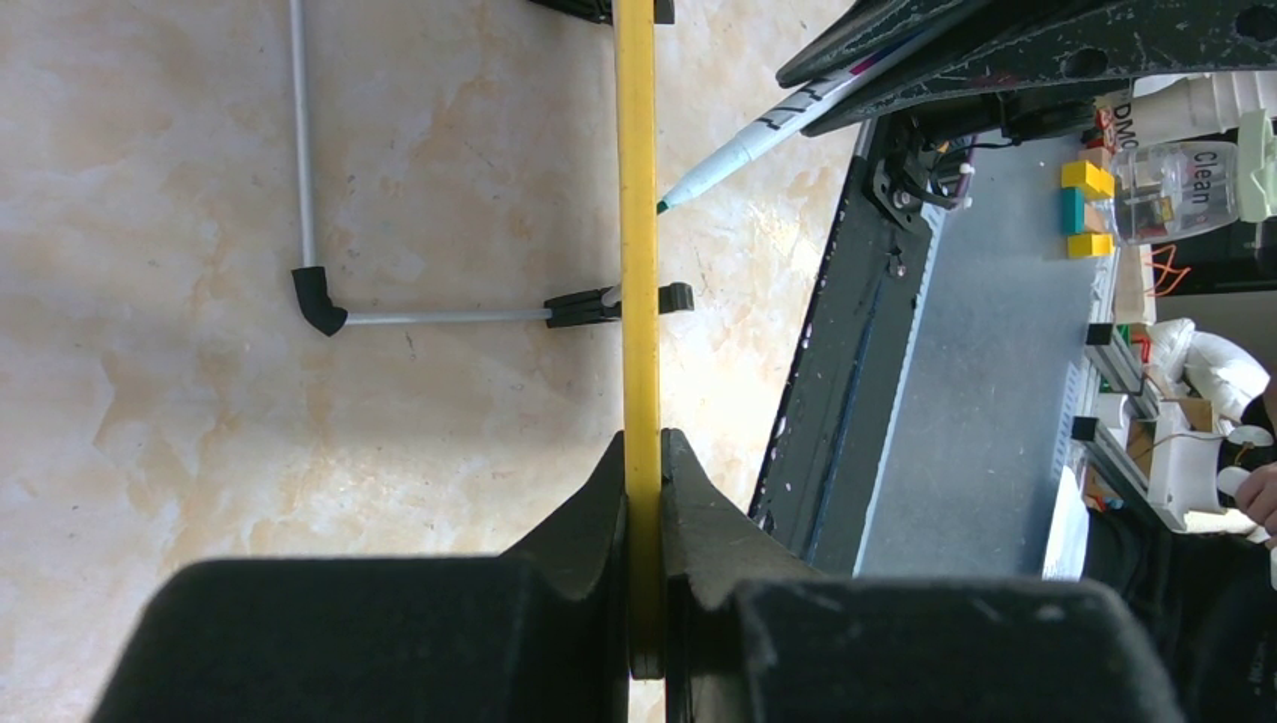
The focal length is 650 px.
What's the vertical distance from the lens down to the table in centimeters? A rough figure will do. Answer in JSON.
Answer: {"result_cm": 26}
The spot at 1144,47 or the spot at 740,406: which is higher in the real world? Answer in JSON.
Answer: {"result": "spot at 1144,47"}
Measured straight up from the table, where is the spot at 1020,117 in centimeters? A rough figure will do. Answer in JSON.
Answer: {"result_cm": 9}
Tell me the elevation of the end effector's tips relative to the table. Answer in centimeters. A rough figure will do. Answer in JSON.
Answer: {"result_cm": 15}
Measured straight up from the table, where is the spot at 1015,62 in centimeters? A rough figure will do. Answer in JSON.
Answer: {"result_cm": 20}
